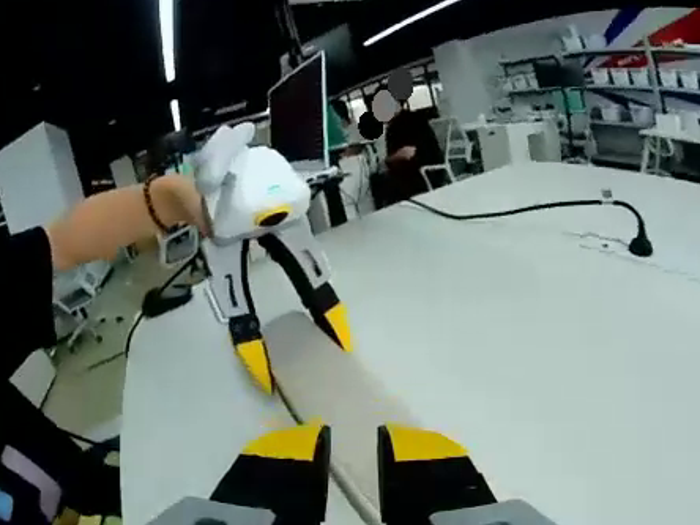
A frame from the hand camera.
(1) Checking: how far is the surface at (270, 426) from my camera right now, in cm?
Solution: It's about 22.4 cm away.
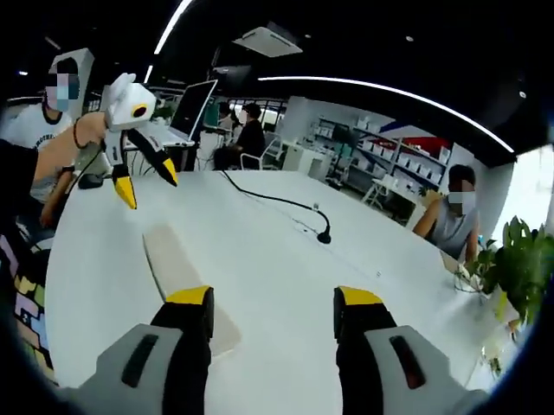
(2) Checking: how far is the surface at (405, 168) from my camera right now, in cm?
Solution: It's about 363.6 cm away.
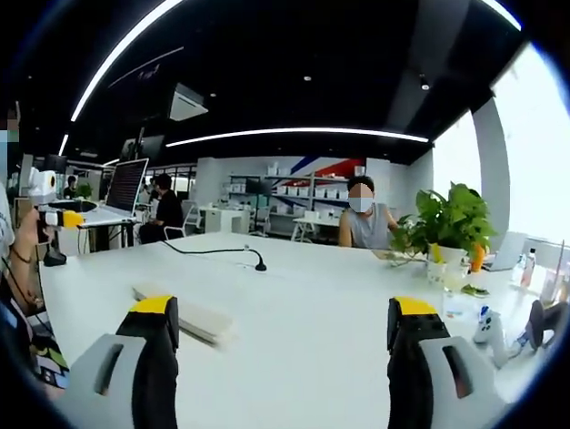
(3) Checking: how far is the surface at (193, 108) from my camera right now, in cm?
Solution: It's about 267.4 cm away.
